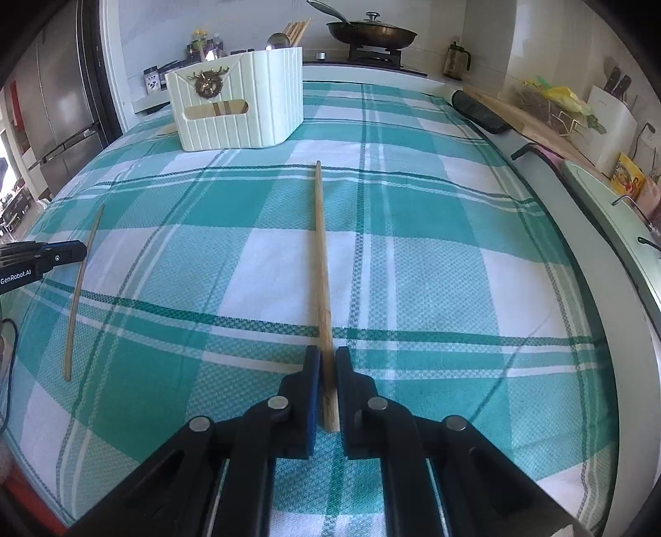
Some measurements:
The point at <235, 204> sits 20.1 cm from the camera.
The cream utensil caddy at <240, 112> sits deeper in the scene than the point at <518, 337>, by 9.9 cm.
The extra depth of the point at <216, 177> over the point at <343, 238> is 5.2 cm.
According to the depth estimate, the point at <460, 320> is 14.0 cm from the camera.
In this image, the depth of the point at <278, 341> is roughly 13.2 cm.
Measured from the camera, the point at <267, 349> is 12.9 cm away.
